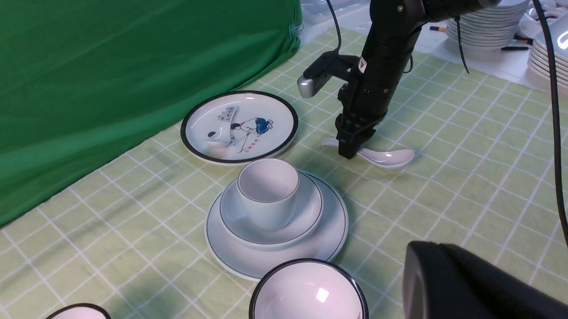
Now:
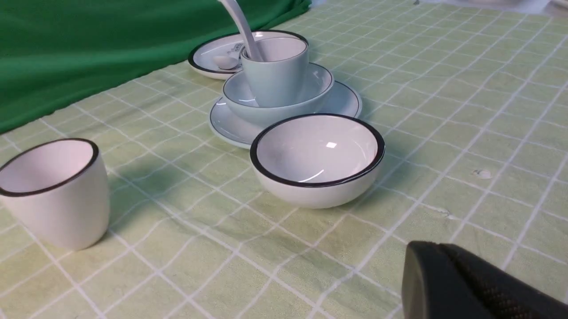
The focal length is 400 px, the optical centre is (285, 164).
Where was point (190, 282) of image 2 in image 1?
out of view
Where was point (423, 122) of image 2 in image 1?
[402, 240]
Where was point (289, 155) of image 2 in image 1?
[282, 301]
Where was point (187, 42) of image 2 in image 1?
[177, 106]
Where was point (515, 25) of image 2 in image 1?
[495, 98]
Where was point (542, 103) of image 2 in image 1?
[509, 222]
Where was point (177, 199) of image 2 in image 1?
out of view
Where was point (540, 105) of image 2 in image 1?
[507, 224]
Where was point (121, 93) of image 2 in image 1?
[115, 173]
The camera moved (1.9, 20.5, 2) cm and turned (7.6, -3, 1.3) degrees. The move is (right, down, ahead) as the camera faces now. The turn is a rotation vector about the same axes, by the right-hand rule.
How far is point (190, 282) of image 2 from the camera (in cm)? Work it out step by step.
In image 1: out of view, so can't triangulate
Depth by eye ~ 30.1 cm
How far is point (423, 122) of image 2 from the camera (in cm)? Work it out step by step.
In image 1: (402, 240)
Lens distortion: small
With the camera's turn undone = (402, 240) rotated by (-7.6, 3, -1.3) degrees = (432, 296)
Shift in y = 296 - 122 = 174 px
Pixels from centre = 296 - 164 = 132 px
Depth = (focal length * move down - pixels from centre * move ahead) / shift = (400 * 20.5 - 132 * 2) / 174 = (8200 - 264) / 174 = 7936 / 174 = 45.6 cm
